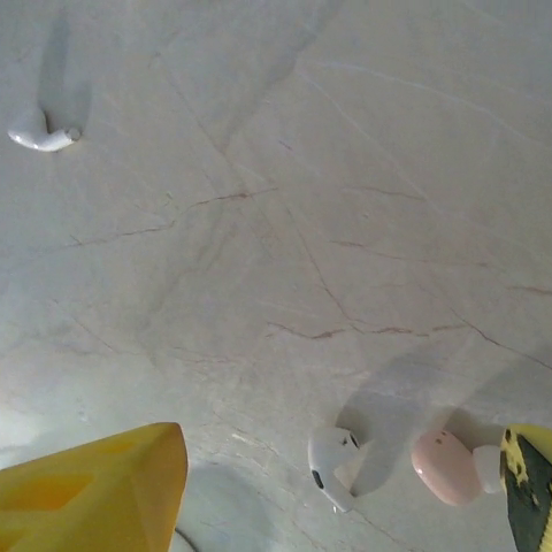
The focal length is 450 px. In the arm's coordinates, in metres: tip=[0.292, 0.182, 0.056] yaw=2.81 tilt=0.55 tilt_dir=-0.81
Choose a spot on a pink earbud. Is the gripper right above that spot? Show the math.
Pink earbud: at (447, 466)
Going straight down, the gripper lands at: (420, 364)
Gap right in the image ≈ 0.012 m
Gap up in the image ≈ -0.025 m
Image right, in the arm's axes = (cos(yaw), sin(yaw)) = (cos(2.81), sin(2.81)) = (-0.946, 0.326)
Image up, in the arm's axes = (-sin(yaw), cos(yaw)) = (-0.326, -0.946)
Move = gap right × image right + gap up × image up = 0.012 × (-0.946, 0.326) + (-0.025) × (-0.326, -0.946) = (-0.003, 0.028) m
New position = tip + move = (0.292, 0.182) + (-0.003, 0.028) = (0.289, 0.210) m
Distance to move = √((-0.003)² + 0.028²) = 0.028 m
Lined up (within 0.02 m)? 0.028 ≥ 0.02, so no
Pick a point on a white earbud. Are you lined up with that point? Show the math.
White earbud: at (334, 466)
Going straight down, the gripper lands at: (420, 364)
Gap right in the image ≈ -0.026 m
Gap up in the image ≈ -0.038 m
Image right, in the arm's axes = (cos(yaw), sin(yaw)) = (cos(2.81), sin(2.81)) = (-0.946, 0.326)
Image up, in the arm's axes = (-sin(yaw), cos(yaw)) = (-0.326, -0.946)
Move = gap right × image right + gap up × image up = -0.026 × (-0.946, 0.326) + (-0.038) × (-0.326, -0.946) = (0.037, 0.027) m
New position = tip + move = (0.292, 0.182) + (0.037, 0.027) = (0.329, 0.209) m
Distance to move = √(0.037² + 0.027²) = 0.046 m
Lined up (within 0.02 m)? 0.046 ≥ 0.02, so no
